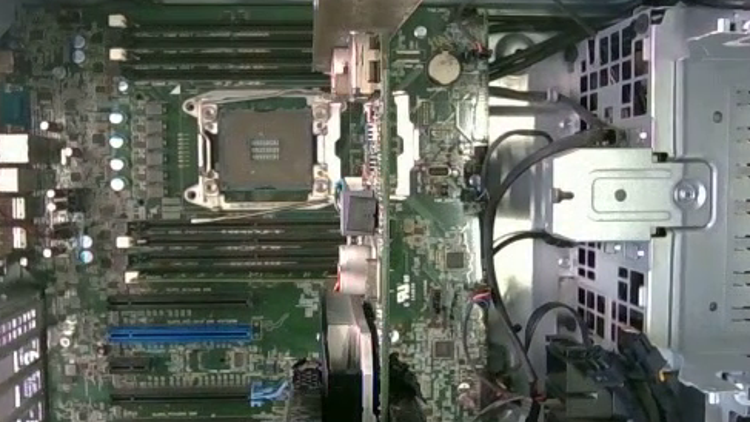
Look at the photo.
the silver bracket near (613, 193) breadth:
47 mm
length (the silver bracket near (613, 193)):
85 mm
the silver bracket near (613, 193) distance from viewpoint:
313 mm
